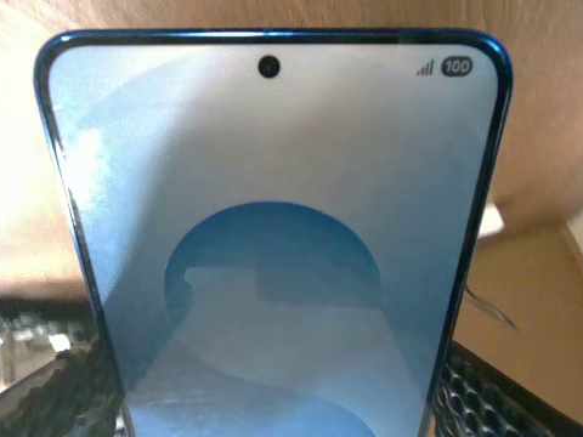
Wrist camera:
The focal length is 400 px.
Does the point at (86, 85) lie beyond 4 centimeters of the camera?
yes
